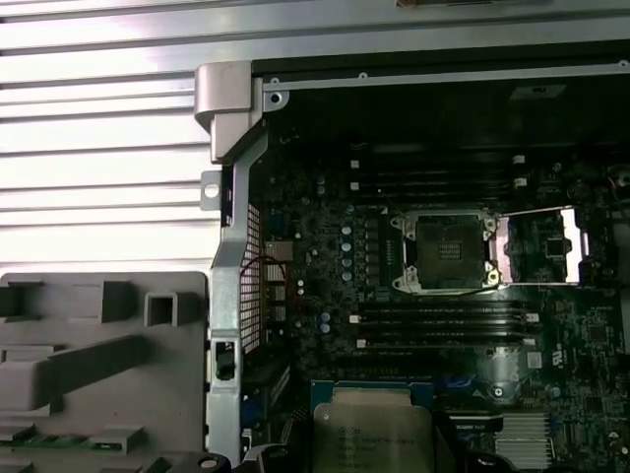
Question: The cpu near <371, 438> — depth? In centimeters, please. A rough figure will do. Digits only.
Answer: 14

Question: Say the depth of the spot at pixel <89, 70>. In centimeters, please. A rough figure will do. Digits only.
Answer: 40

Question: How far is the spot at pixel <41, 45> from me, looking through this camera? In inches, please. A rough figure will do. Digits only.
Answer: 16

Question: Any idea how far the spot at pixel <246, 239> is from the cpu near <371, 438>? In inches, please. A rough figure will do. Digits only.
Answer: 5

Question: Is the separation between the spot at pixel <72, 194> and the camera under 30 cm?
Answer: No

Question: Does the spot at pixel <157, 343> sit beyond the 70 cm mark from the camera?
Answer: No

